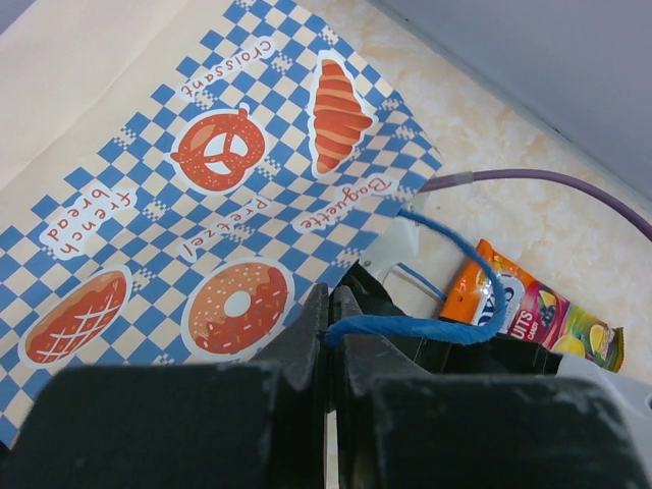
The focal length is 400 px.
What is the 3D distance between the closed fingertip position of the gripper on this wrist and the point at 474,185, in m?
0.342

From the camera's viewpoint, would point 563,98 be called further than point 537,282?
Yes

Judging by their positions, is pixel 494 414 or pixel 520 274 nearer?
pixel 494 414

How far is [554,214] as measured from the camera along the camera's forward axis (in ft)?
1.446

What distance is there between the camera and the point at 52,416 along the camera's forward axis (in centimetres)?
3.2

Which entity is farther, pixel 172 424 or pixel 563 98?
pixel 563 98

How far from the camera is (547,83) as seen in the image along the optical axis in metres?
0.480

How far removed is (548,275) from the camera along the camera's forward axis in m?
0.419

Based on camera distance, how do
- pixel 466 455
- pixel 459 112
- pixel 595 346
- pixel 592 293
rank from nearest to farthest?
pixel 466 455, pixel 595 346, pixel 592 293, pixel 459 112

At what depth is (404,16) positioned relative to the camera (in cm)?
51.9

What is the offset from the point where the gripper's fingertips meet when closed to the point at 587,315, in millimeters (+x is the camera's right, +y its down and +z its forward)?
(249, 49, 235)

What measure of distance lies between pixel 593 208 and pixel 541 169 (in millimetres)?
72

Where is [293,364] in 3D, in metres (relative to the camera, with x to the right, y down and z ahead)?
(-0.007, 0.023, 0.078)

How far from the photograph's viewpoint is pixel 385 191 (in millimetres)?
207

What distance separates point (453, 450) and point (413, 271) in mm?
380

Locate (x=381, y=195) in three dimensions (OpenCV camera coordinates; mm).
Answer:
(26, -26, 206)

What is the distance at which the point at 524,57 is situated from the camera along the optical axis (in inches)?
18.81

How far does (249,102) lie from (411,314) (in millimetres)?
249

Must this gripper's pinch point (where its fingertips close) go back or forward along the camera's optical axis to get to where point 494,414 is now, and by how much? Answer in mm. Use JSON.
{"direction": "back", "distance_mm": 118}

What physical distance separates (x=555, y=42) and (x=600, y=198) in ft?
0.601

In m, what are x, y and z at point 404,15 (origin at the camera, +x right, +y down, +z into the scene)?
(0.097, -0.302, 0.519)

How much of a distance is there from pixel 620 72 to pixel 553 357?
39.3 centimetres

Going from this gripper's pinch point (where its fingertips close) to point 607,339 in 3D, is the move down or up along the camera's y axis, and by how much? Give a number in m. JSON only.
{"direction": "down", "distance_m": 0.071}

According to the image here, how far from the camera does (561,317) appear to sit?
0.378 m

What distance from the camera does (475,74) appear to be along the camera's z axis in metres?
0.491

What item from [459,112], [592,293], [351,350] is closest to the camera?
[351,350]

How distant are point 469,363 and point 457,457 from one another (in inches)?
7.84
